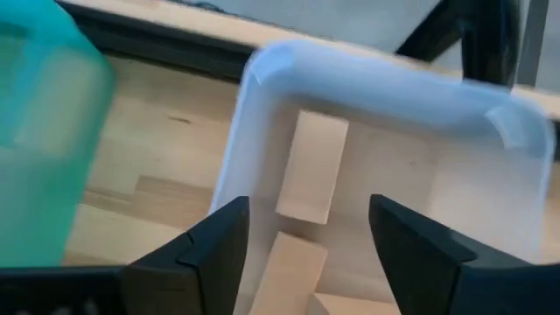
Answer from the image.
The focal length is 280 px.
From this vantage point, how far off is the spot at (400,250)? (in mm) Leave out the unit.
83
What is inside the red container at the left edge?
That container is teal green, not red.
At what distance from the camera does the spot at (472,236) appear? (in mm) Leave out the unit.
176
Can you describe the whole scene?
A pale, see-through bin with tan rectangular blocks in it sits on a wooden surface, with part of a teal container to its left. Two black gripper fingers reach in from the bottom of the view. Dark equipment and a grey area are visible beyond the edge of the surface.
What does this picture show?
A black two-fingered gripper is over a pale, translucent bin holding several tan blocks on a wooden surface.
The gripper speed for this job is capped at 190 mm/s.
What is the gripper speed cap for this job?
190 mm/s
